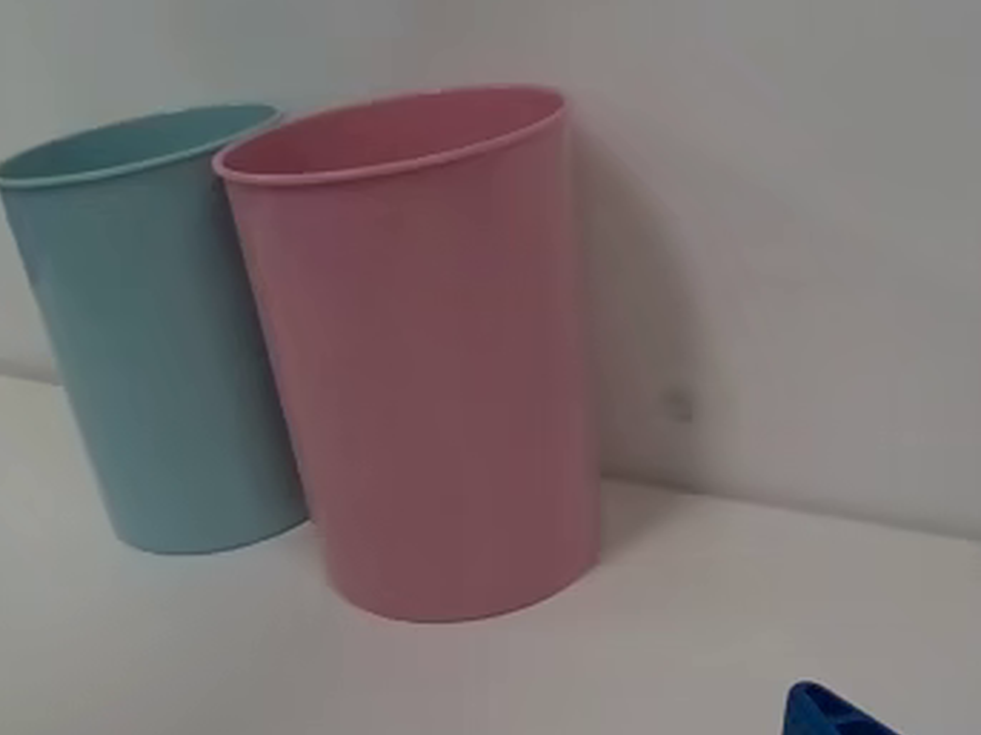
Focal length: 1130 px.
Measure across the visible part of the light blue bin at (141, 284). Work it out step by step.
Physical size: about 25.9 cm
Edges: (132, 121), (163, 549)
Size in the image = sqrt((163 - 132)^2 + (549 - 121)^2) = 429 px
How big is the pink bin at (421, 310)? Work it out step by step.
Physical size: about 26.7 cm
Edges: (386, 97), (441, 618)
Size in the image = sqrt((441 - 386)^2 + (618 - 97)^2) = 524 px
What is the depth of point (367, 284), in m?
0.467
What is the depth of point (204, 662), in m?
0.544
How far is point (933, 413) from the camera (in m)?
0.514
